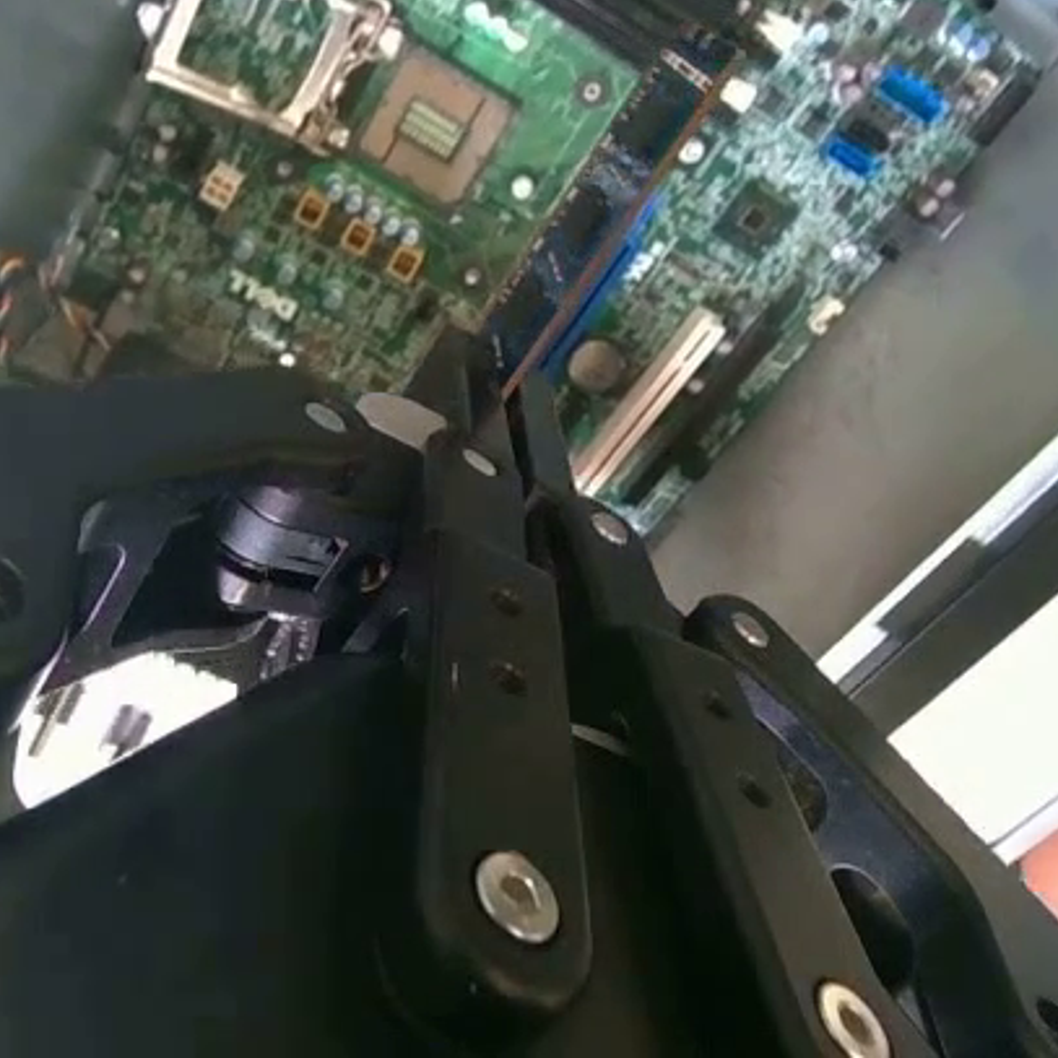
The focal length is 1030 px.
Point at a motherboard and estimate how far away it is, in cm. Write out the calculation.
Location: (562, 84)
Edges: (159, 4), (810, 348)
Apparent span = sqrt((810 - 159)^2 + (348 - 4)^2) = 736 px
Actual span: about 24.8 cm
Distance = focal length * actual span / apparent span = 1030 * 24.8 / 736 = 34.7 cm
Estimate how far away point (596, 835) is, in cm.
7.9
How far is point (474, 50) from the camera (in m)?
0.329
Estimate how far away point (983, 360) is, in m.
0.292
